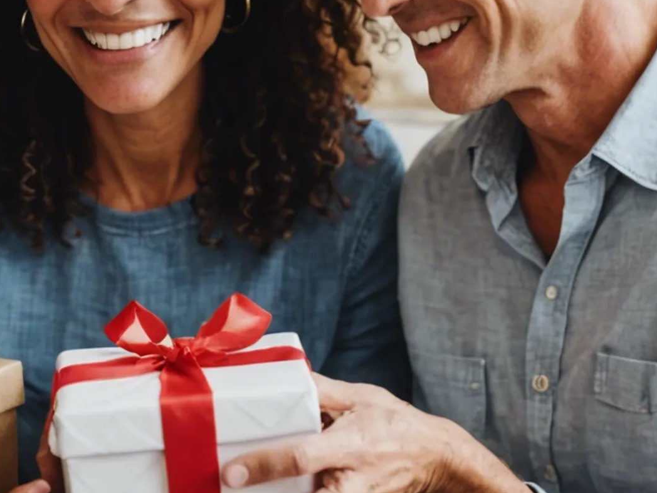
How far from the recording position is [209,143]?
1679mm

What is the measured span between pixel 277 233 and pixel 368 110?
0.52m

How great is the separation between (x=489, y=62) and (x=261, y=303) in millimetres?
371

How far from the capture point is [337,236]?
1662mm

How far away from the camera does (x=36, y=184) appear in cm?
165

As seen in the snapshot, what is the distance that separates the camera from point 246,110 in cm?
168

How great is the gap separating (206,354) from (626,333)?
0.39 m

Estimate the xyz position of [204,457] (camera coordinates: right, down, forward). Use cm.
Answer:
(-9, 16, 120)

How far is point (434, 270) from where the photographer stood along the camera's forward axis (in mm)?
1561

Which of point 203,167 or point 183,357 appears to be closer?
point 183,357

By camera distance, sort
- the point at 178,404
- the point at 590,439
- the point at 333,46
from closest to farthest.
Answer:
1. the point at 178,404
2. the point at 590,439
3. the point at 333,46

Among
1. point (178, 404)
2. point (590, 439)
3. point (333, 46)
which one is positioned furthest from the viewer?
point (333, 46)

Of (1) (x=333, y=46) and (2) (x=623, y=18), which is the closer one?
(2) (x=623, y=18)

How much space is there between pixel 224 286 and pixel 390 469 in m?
0.47

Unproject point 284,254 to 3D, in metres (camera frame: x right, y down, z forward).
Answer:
(-0.05, 0.01, 1.65)

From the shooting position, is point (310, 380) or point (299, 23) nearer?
point (310, 380)

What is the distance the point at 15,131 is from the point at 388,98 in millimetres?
1763

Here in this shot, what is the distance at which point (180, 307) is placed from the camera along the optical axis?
1.65 m

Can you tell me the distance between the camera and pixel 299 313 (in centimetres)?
165

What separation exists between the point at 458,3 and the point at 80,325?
1.73 ft

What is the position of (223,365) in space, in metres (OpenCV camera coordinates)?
(-0.08, 0.09, 1.24)

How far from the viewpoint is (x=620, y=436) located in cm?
142

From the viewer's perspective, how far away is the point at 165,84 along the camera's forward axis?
5.13 feet
